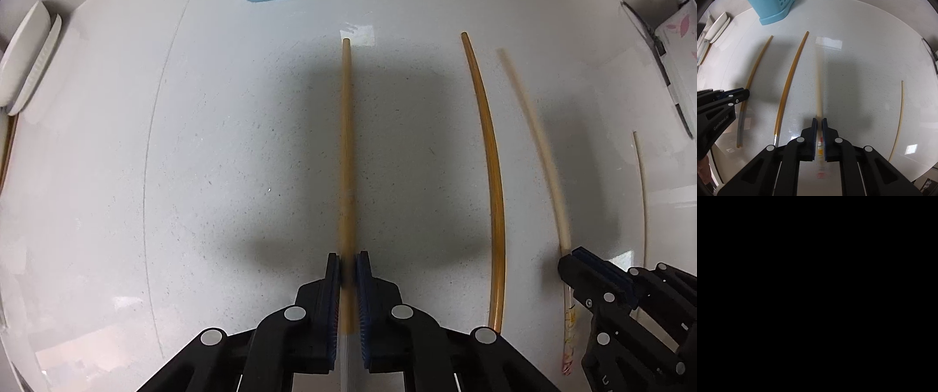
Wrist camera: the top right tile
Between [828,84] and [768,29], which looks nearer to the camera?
[828,84]

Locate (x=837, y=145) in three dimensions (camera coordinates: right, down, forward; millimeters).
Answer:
(16, 39, 72)

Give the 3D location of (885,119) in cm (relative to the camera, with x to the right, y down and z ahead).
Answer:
(10.5, 3.3, 12.0)

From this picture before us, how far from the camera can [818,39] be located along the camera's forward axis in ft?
0.471

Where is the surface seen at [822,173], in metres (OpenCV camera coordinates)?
(0.007, 0.113, 0.113)

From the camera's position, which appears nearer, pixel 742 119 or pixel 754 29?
pixel 742 119

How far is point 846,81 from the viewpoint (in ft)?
0.430

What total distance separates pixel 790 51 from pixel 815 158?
16.9cm

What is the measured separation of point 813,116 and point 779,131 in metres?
0.055

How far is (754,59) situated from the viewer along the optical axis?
5.70 inches

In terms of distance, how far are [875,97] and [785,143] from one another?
0.147 m

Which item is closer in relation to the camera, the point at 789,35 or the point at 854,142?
the point at 854,142

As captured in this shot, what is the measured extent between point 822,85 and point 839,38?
9.4 centimetres

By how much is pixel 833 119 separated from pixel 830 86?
1.74 inches

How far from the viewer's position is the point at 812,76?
0.134 m

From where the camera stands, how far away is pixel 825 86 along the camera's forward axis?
131 millimetres

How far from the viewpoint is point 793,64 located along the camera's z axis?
138 mm

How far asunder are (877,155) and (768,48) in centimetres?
21.6

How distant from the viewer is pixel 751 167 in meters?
0.043

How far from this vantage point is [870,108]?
124mm

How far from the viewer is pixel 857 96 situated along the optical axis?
0.128 m
